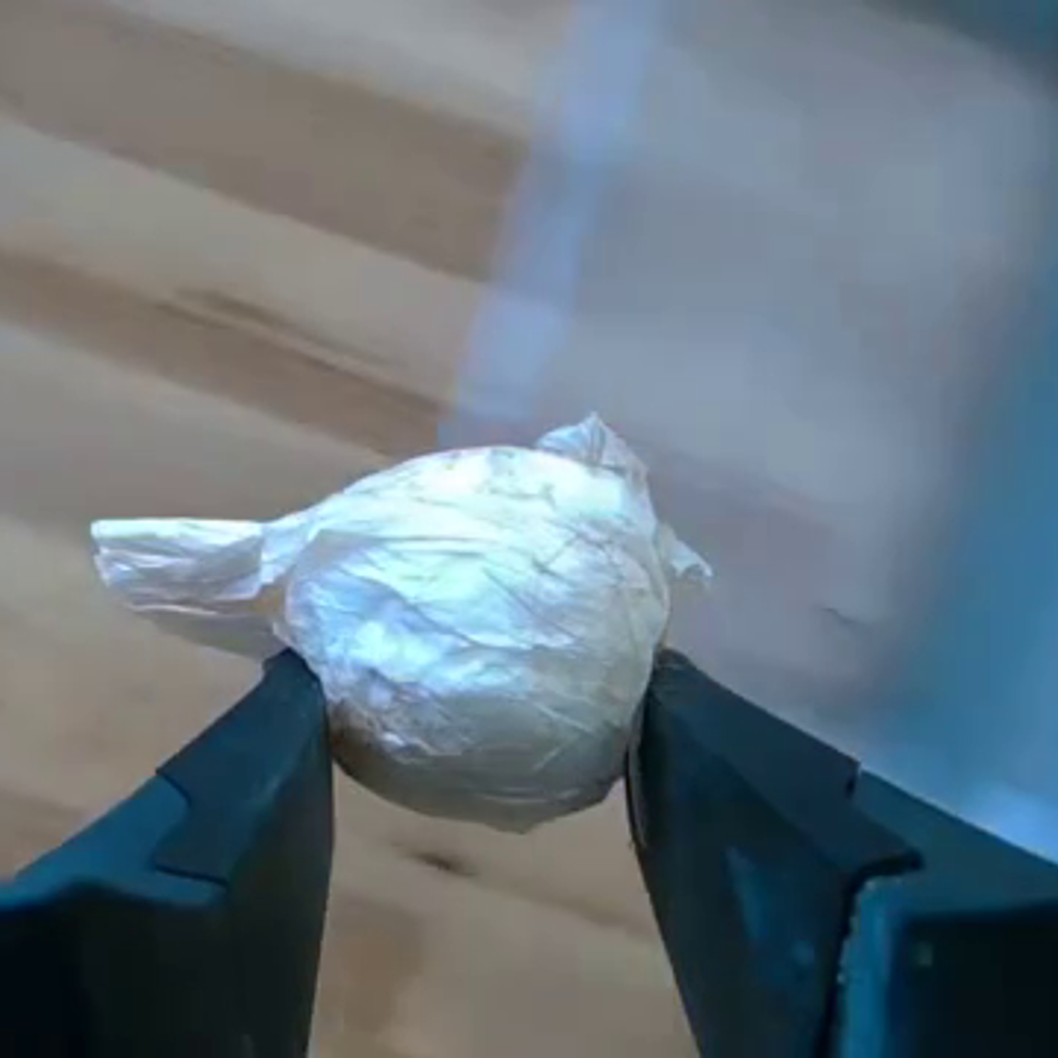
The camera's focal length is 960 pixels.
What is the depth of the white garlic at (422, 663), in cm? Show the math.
True size ≈ 3.7 cm
Edge pixels: (382, 471), (455, 819)
Size in pixels = √((455 - 382)² + (819 - 471)²) = 356 px
Distance from the camera = focal length × true size / size in pixels = 960 × 3.7 / 356 = 10.0 cm
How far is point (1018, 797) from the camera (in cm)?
22.8
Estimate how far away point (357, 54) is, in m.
0.213
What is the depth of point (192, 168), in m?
0.214
